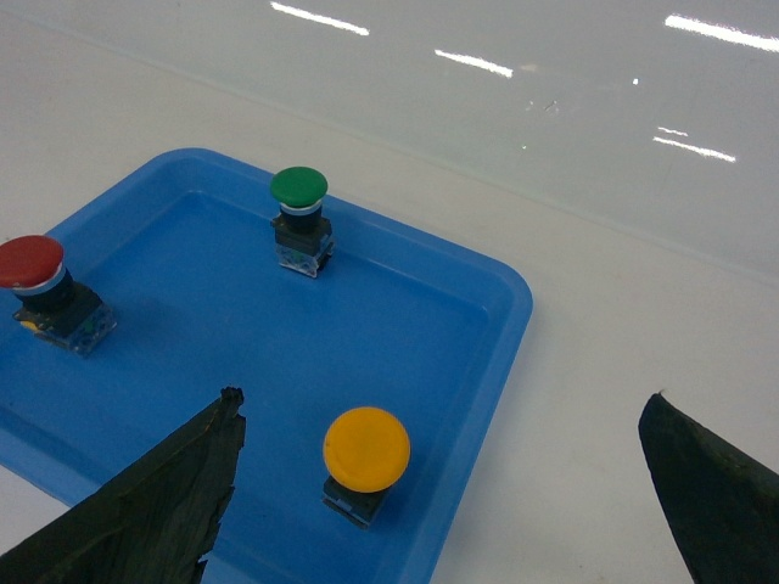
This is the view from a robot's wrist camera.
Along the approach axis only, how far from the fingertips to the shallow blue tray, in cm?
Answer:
22.0 centimetres
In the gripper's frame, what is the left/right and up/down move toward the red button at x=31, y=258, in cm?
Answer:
Left 21.0 centimetres and down 4.0 centimetres
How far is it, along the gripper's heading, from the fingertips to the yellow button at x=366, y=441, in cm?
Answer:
8.0 centimetres
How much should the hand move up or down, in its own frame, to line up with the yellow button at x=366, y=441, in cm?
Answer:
Down 9.1 centimetres
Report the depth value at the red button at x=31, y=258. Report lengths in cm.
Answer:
26.3 centimetres
